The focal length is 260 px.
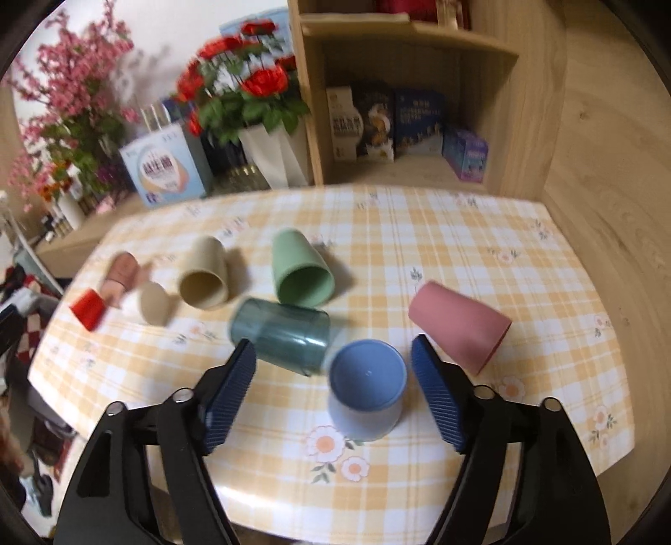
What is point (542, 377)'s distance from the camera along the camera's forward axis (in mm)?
218

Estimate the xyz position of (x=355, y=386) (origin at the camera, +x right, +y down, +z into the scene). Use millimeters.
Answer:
(15, 69, 157)

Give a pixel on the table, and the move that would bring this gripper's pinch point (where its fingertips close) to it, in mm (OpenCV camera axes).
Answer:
(482,234), offset (262, -114, 266)

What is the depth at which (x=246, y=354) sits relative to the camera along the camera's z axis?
10.2cm

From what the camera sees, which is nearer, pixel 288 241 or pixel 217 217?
pixel 288 241

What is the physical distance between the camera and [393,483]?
179mm

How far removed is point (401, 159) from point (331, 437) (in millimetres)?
697

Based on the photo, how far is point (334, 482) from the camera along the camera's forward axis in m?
0.186

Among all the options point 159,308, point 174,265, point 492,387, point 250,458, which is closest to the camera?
point 250,458

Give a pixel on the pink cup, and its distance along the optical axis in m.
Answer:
(459, 327), 0.224 m

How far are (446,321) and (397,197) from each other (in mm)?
324

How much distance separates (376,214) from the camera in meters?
0.453

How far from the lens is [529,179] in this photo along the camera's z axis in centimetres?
42.9

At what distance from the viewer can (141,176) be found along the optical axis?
0.599 metres

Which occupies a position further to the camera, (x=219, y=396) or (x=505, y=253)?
(x=505, y=253)

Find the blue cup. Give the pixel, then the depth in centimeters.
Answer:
(367, 388), 15.5 centimeters

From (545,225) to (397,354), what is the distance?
0.502 meters

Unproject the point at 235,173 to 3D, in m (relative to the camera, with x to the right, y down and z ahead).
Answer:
(-0.301, -0.331, 0.729)

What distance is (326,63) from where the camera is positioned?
1.856ft

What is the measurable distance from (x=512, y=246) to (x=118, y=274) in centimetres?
68.5

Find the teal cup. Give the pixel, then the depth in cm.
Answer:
(285, 335), 23.2 cm
